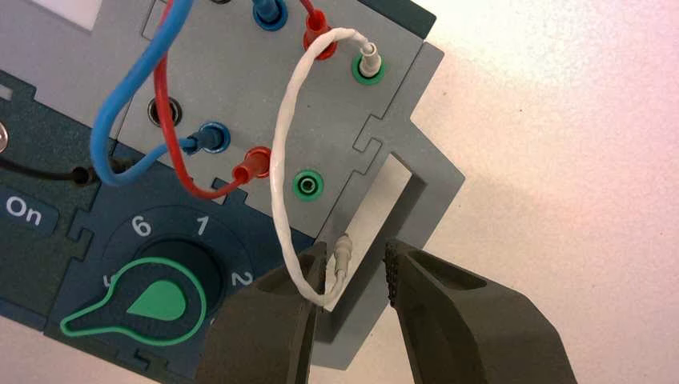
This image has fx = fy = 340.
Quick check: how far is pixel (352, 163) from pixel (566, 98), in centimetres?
17.5 centimetres
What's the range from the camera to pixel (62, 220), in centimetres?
15.7 centimetres
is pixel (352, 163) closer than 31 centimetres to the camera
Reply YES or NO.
YES
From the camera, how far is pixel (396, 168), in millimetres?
240 millimetres
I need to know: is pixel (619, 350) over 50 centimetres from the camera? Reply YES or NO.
NO
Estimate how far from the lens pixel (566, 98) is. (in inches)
9.0 inches
